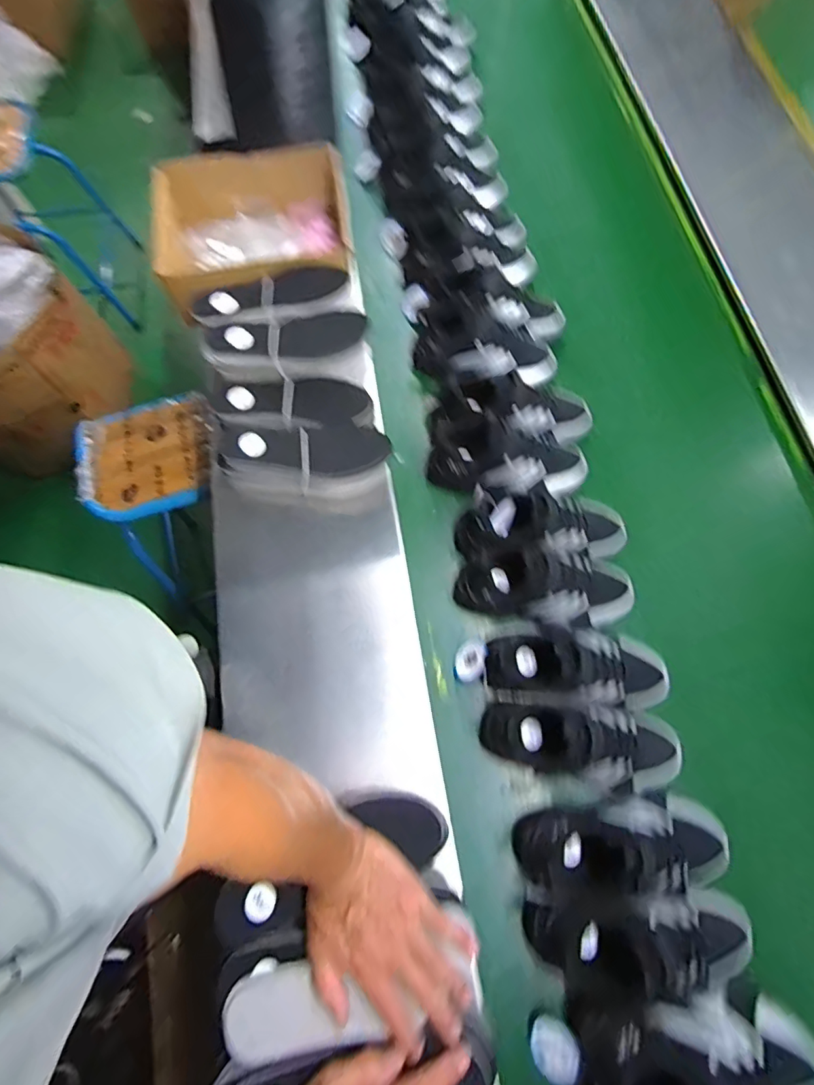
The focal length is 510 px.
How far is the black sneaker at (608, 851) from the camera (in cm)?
50.5
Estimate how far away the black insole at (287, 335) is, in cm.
66.6
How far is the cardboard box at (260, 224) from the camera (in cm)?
75.2
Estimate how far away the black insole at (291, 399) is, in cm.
67.3
